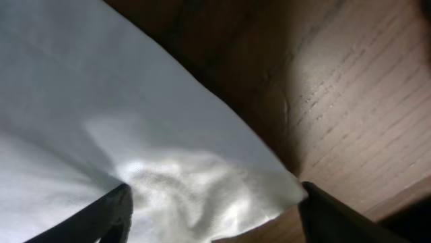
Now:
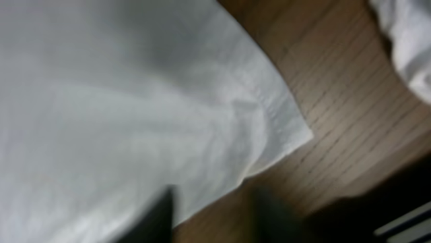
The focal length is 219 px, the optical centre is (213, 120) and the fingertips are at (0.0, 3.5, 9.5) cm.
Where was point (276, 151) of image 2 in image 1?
[256, 217]
